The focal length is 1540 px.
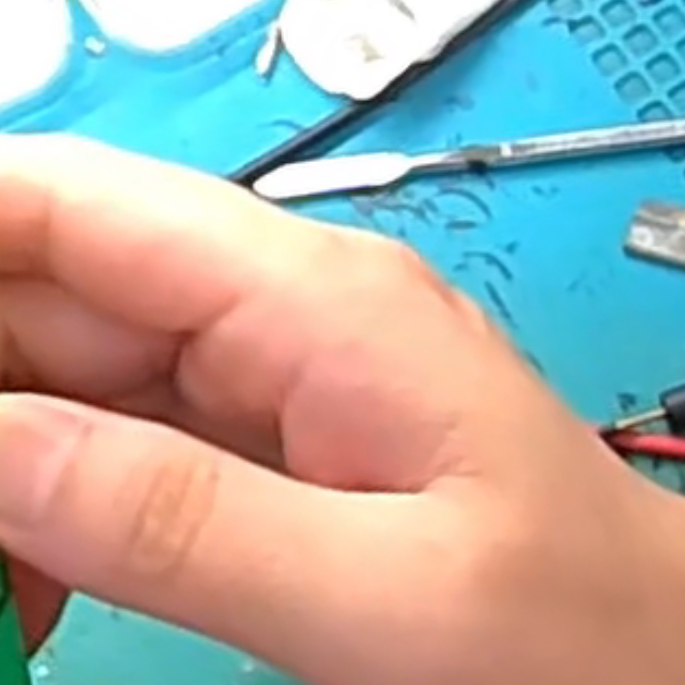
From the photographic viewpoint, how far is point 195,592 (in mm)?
187

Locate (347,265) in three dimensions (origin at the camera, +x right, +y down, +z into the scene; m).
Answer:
(0.001, -0.010, 0.199)

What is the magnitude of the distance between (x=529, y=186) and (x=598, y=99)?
0.082 feet

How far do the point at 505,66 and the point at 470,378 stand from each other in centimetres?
14.1

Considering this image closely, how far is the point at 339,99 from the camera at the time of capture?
316 mm

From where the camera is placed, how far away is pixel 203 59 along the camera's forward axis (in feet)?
1.065

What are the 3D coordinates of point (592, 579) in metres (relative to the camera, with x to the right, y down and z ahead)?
(0.032, 0.030, 0.195)

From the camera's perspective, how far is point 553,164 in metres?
0.312

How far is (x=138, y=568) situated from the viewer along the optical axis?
0.188m

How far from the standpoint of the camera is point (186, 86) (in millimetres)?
324

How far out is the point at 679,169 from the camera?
0.311 m

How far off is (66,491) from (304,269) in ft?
0.131

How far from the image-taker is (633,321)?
30.2 centimetres

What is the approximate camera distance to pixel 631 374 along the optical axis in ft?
0.979

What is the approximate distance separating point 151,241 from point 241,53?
0.132 metres

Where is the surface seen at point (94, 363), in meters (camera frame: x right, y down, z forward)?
(-0.034, 0.003, 0.219)
